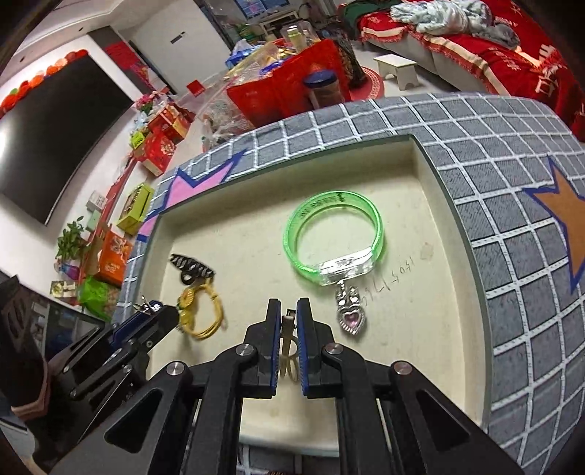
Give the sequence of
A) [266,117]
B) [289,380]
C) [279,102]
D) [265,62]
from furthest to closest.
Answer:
[265,62]
[266,117]
[279,102]
[289,380]

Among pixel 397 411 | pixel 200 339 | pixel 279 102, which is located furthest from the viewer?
pixel 279 102

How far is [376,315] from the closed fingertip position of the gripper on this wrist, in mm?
57

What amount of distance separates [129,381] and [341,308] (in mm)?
140

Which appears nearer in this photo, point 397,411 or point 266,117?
point 397,411

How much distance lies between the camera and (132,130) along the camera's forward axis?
1.918 m

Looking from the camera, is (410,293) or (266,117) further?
(266,117)

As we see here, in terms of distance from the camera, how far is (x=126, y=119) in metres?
1.832

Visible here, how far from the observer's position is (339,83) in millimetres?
457

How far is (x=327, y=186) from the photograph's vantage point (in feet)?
0.626

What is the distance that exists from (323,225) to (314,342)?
113 millimetres

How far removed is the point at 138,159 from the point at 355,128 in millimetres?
2140

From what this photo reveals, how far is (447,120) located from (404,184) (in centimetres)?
13.0

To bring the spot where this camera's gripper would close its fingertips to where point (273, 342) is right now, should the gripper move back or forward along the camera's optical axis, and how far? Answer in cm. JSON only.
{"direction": "back", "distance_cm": 4.8}

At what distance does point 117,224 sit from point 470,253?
1.946 meters

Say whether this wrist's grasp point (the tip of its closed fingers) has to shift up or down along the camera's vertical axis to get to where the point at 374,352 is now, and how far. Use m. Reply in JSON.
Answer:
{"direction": "down", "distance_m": 0.027}

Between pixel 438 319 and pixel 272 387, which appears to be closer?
pixel 272 387

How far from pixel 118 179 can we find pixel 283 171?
2.162 m

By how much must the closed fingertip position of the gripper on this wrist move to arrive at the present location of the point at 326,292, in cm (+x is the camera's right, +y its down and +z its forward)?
(2.7, -0.7, 2.3)

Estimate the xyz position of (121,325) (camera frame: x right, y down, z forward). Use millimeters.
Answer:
(-128, 58, 133)

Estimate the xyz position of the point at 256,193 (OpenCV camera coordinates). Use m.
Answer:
(-0.029, -0.054, 0.210)

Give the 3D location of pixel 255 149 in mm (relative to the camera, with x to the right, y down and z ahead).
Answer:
(-42, -135, 282)

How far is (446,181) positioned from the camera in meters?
0.151

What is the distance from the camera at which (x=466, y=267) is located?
100 mm

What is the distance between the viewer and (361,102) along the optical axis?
0.776 feet

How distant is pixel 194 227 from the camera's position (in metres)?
0.247

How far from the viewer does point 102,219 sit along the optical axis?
1.299m
